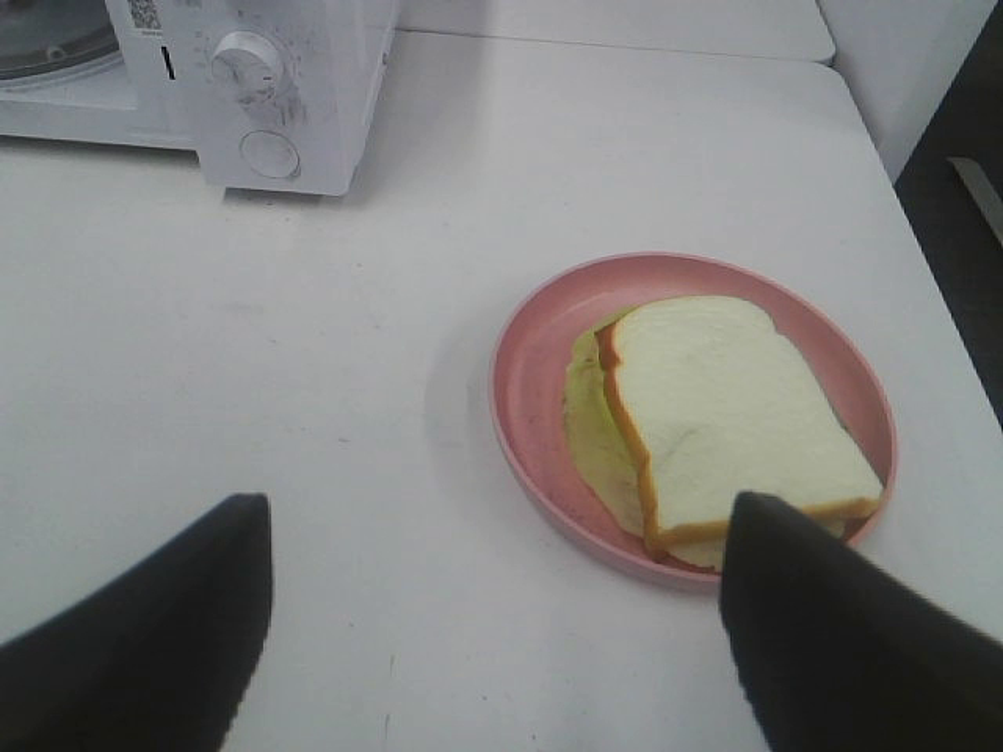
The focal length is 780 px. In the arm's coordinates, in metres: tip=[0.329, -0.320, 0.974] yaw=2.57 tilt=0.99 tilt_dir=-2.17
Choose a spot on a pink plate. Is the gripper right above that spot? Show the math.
Pink plate: pixel (533, 323)
Going straight down, the gripper lands: below the image
Gap right in the image ~ 0.038 m
Gap up in the image ~ 0.230 m
Image right, in the arm's axes = (cos(yaw), sin(yaw)) = (cos(2.57), sin(2.57)) = (-0.841, 0.541)
Image up, in the arm's axes = (-sin(yaw), cos(yaw)) = (-0.541, -0.841)
Move = gap right * image right + gap up * image up = 0.038 * (-0.841, 0.541) + 0.230 * (-0.541, -0.841) = (-0.156, -0.173) m
New position = tip + move = (0.329, -0.320) + (-0.156, -0.173) = (0.173, -0.493) m
Length of the move = sqrt((-0.156)**2 + (-0.173)**2) = 0.233 m
Lined up (within 0.02 m)? 0.233 >= 0.02, so no
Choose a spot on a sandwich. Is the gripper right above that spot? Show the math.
Sandwich: pixel (715, 431)
Going straight down, the gripper lands: below the image
Gap right in the image ~ 0.116 m
Gap up in the image ~ 0.138 m
Image right, in the arm's axes = (cos(yaw), sin(yaw)) = (cos(2.57), sin(2.57)) = (-0.841, 0.541)
Image up, in the arm's axes = (-sin(yaw), cos(yaw)) = (-0.541, -0.841)
Move = gap right * image right + gap up * image up = 0.116 * (-0.841, 0.541) + 0.138 * (-0.541, -0.841) = (-0.172, -0.053) m
New position = tip + move = (0.329, -0.320) + (-0.172, -0.053) = (0.157, -0.373) m
Length of the move = sqrt((-0.172)**2 + (-0.053)**2) = 0.180 m
Lined up (within 0.02 m)? 0.180 >= 0.02, so no
